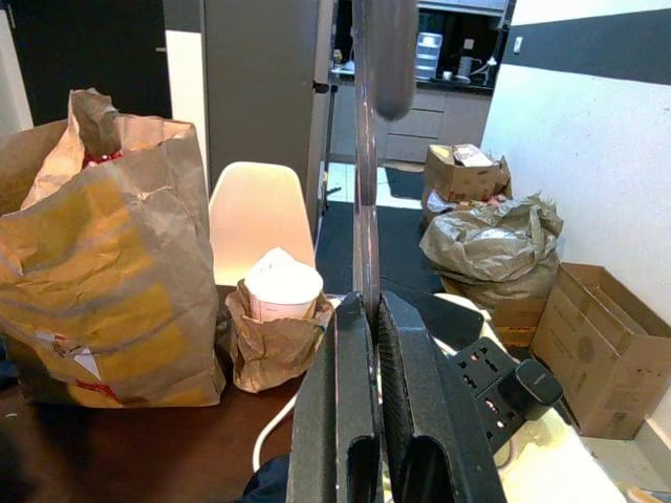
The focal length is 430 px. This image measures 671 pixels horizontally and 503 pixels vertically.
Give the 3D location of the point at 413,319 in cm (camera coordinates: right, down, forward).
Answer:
(1.7, 1.5, 9.1)

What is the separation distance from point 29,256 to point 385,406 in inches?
12.18

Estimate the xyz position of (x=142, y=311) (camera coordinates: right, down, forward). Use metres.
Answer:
(-0.165, 0.054, 0.365)

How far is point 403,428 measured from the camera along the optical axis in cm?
7.0

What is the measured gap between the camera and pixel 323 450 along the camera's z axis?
0.066 metres

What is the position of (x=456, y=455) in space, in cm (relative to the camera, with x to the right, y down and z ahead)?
(1.8, 3.1, 6.3)

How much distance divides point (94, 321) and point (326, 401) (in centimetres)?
33.2

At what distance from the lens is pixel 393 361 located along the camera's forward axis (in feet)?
0.271

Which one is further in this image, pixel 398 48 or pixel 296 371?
pixel 296 371

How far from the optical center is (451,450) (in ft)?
0.209

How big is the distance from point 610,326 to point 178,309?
4.413ft

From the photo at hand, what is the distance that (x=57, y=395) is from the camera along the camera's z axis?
43.3 cm

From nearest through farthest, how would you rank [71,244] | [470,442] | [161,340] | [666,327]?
[470,442], [71,244], [161,340], [666,327]

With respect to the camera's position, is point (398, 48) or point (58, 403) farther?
point (58, 403)

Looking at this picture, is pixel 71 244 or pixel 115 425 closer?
pixel 71 244

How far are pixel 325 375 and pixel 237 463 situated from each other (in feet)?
1.276

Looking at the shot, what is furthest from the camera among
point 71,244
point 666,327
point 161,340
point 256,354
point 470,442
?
point 666,327

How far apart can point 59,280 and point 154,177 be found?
117 mm

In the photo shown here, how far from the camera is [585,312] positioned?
1398 mm

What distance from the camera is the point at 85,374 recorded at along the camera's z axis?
0.384m

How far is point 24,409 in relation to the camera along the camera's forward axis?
1.457 feet

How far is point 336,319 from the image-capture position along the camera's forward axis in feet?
0.302

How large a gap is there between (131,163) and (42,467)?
290mm
